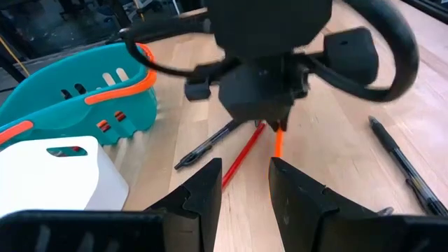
<question>how much do we translate the arm in the plane normal to the approach direction to target the black pen located at (x=435, y=208)</question>
<answer>6.8 in to the right; 3.1 in down</answer>
<question>Tell me the sideways distance I'd have to cover to line up with the teal basket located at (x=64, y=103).</question>
<answer>8.1 in to the left</answer>
<question>What's the approach distance from the fingertips to the black pen located at (x=435, y=208)?</question>
<answer>2.6 in</answer>
<question>How far ahead along the tool axis is the teal basket from the TCP?</question>
<answer>6.6 in</answer>
